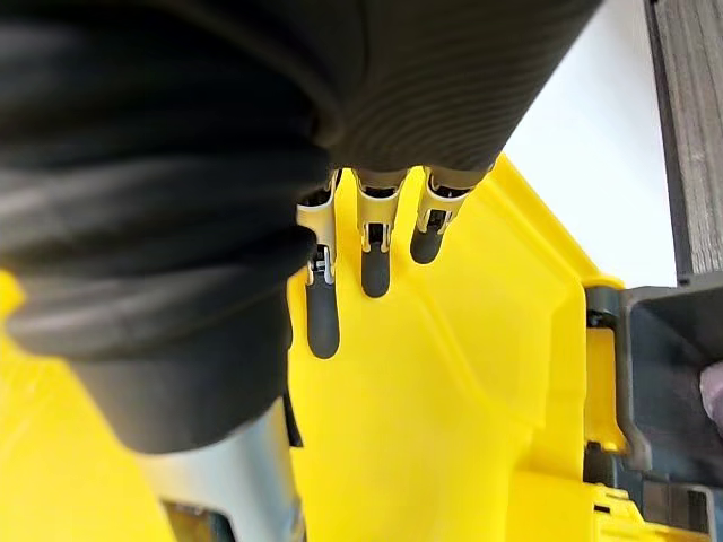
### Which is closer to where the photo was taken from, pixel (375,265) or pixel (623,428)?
Pixel (375,265).

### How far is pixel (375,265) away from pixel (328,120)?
About 116 mm.

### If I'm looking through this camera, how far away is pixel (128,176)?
About 39 mm.

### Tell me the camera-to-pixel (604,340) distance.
About 257 mm.

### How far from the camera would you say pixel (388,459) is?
About 173 mm.

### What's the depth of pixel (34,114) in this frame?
About 34 mm.

